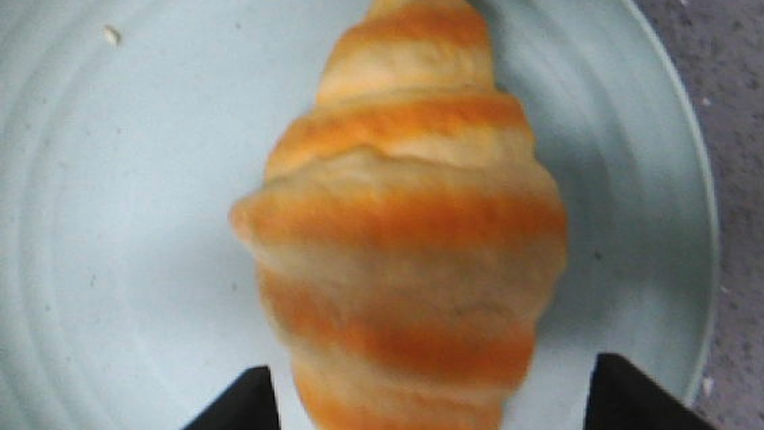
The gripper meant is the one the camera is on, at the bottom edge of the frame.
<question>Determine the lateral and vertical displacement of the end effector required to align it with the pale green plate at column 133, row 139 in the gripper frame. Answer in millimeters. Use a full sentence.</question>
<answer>The alignment correction needed for the pale green plate at column 133, row 139 in gripper coordinates is 80 millimeters left and 32 millimeters up.</answer>
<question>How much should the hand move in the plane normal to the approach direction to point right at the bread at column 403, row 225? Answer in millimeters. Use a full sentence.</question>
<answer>The alignment correction needed for the bread at column 403, row 225 in the gripper's frame is 8 millimeters left and 22 millimeters up.</answer>
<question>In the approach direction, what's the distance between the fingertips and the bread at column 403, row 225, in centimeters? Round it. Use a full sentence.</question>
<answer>The approach depth from the fingertips to the bread at column 403, row 225 is about 3 centimeters.</answer>
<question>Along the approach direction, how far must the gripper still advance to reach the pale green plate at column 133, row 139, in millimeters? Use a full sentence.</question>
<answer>Counting only the direction the gripper points, the pale green plate at column 133, row 139 is ahead of the jaw tips by 75 millimeters.</answer>
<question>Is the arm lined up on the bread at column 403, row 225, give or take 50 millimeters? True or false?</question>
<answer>True.</answer>
